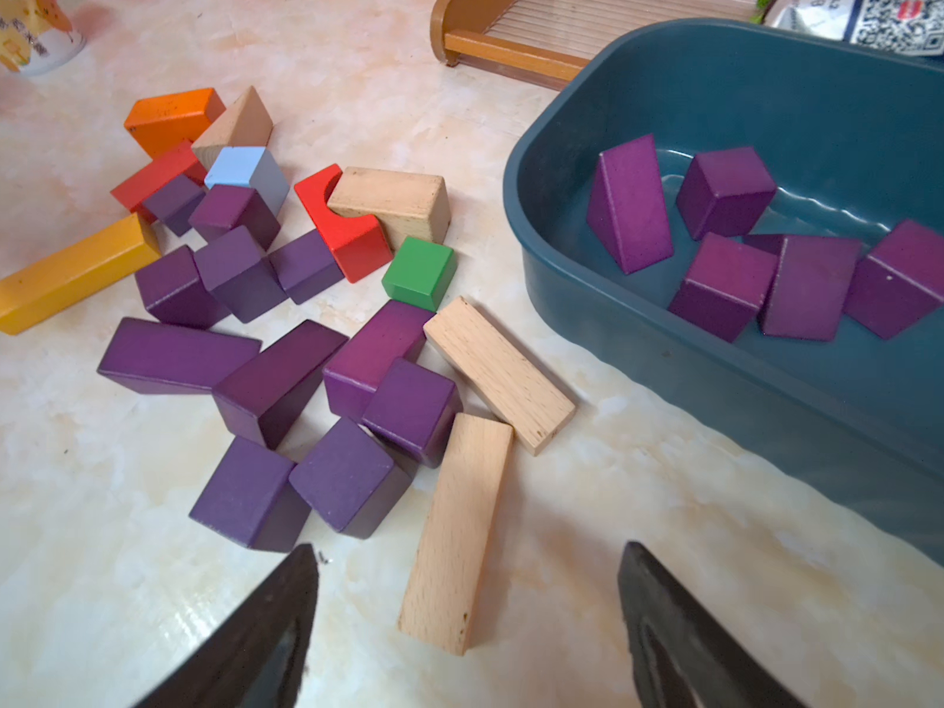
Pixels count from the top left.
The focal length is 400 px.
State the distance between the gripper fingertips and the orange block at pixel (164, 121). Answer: 33.3 centimeters.
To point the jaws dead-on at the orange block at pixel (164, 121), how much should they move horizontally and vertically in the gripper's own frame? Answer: Left by 21.0 centimeters, then up by 9.2 centimeters.
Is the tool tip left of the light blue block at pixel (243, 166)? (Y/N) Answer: N.
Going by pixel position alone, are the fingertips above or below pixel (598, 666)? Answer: Above.
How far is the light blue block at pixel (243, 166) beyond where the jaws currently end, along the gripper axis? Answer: 19.3 centimeters.
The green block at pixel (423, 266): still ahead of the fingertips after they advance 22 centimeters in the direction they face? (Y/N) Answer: N.
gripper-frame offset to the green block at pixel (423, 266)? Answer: Left by 2.3 centimeters, then up by 2.8 centimeters, then forward by 13.8 centimeters.
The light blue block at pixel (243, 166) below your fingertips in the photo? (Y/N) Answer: N.
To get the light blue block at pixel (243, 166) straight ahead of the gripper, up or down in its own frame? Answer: Up.
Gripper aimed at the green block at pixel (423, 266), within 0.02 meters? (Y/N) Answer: N.
